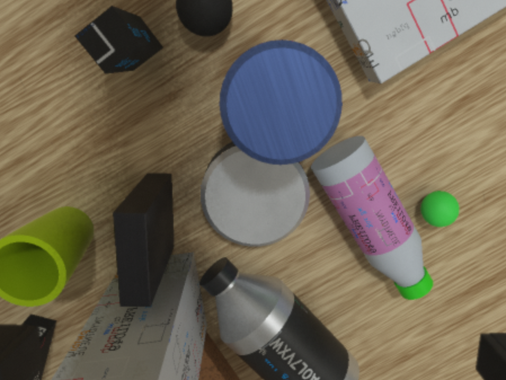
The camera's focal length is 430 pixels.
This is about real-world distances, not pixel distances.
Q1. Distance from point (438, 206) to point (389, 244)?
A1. about 55mm

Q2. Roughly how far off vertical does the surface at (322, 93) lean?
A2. about 90 degrees

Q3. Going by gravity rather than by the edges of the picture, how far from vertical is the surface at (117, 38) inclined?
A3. about 90 degrees

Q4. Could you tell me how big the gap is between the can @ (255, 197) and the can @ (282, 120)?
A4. about 5mm

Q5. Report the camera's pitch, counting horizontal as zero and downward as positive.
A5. about 73 degrees

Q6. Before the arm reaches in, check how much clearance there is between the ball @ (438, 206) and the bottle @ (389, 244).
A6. about 12mm

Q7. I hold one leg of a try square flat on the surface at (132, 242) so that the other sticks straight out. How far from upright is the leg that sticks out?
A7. about 0 degrees

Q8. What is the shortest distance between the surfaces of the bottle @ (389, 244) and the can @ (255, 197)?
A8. about 6mm

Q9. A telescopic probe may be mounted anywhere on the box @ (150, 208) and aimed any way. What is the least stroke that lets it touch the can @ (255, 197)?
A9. about 26mm

